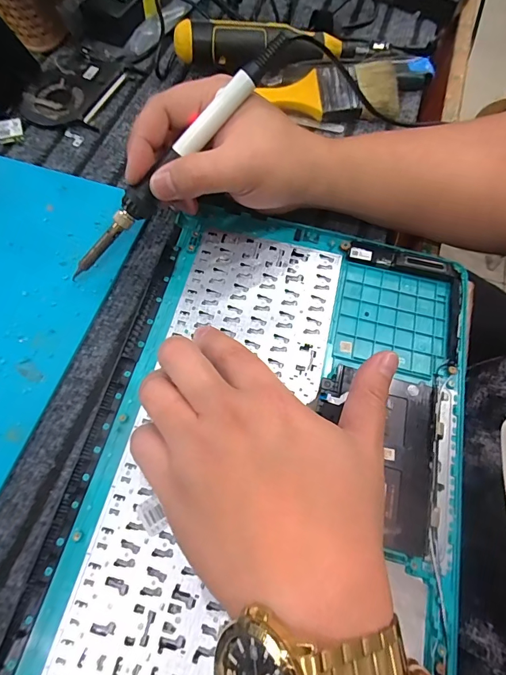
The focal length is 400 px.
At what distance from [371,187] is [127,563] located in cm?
28.7

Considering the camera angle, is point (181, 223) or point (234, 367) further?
point (181, 223)

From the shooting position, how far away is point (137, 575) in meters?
0.222

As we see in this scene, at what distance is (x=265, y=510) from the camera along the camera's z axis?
0.555 ft

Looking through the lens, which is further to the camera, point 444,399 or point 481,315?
point 481,315

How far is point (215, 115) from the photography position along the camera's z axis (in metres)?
0.251

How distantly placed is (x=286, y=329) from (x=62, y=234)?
0.623 ft

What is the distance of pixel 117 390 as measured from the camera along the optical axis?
26.5cm

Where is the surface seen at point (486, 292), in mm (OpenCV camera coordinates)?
(310, -59, 535)

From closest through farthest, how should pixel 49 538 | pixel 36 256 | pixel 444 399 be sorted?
pixel 49 538 → pixel 444 399 → pixel 36 256

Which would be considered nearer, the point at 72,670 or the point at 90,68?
the point at 72,670

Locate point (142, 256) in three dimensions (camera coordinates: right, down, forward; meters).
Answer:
(-0.086, -0.063, 0.313)

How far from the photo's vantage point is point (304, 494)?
6.89 inches

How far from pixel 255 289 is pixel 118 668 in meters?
0.236

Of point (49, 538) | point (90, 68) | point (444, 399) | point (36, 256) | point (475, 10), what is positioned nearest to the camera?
point (49, 538)

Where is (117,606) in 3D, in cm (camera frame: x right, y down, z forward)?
(-7.2, 14.4, 21.5)

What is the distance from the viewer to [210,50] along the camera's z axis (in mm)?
382

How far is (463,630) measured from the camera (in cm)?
24.7

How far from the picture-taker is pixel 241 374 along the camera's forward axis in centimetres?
22.3

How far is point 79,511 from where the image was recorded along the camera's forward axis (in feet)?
0.770

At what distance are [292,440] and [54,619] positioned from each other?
161 millimetres

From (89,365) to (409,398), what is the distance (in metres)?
0.219

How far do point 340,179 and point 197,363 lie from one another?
0.563 feet
